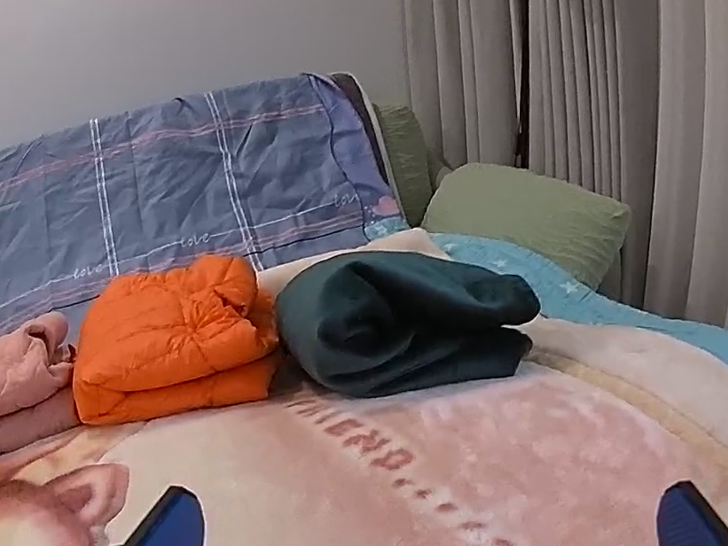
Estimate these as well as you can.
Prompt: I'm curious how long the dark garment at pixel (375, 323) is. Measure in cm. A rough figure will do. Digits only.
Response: 29

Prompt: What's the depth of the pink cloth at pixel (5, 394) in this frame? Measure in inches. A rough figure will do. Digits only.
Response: 18

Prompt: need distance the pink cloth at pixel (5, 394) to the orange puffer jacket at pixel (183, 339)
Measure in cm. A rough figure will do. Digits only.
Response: 23

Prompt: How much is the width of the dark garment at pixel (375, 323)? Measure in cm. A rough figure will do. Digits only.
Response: 15

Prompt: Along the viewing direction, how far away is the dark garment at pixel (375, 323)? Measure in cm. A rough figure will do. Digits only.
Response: 56

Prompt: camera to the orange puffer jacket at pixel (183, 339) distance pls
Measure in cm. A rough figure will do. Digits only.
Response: 53

